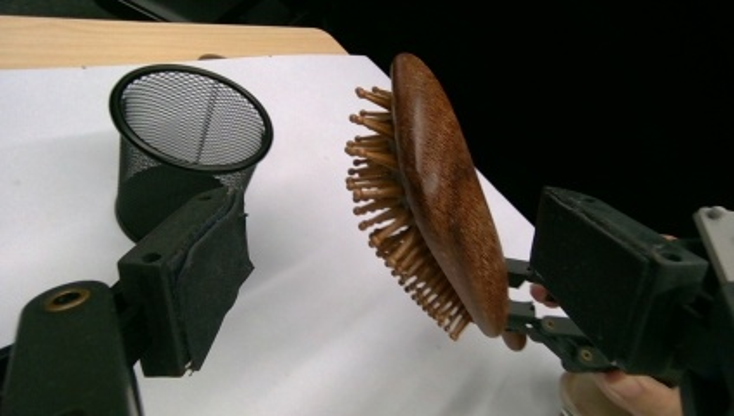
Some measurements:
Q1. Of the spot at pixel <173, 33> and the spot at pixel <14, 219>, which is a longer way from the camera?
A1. The spot at pixel <173, 33>.

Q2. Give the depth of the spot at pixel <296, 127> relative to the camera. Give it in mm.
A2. It's about 415 mm away.

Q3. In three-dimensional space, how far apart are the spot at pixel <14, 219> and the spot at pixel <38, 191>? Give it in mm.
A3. Roughly 24 mm.

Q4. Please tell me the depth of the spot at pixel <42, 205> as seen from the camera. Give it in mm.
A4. Roughly 246 mm.

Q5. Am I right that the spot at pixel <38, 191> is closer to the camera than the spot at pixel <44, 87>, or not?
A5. yep

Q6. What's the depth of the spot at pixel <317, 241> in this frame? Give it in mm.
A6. Maybe 335 mm.

